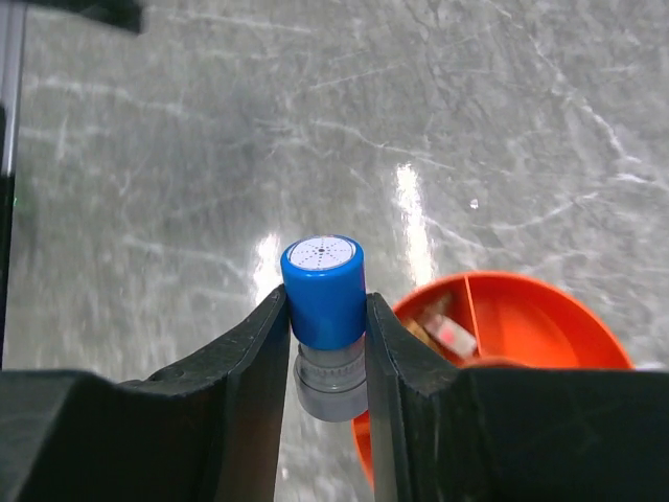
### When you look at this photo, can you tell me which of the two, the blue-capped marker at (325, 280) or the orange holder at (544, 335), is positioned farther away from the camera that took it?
Looks like the orange holder.

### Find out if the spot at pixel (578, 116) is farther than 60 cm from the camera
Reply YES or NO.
NO.

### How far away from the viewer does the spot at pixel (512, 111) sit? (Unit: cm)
Estimated at 34.2 cm.

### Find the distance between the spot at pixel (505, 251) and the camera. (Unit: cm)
It's about 32.0 cm away.

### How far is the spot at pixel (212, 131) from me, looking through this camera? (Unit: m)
Roughly 0.382 m.

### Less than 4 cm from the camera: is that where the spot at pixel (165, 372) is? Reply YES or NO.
NO.

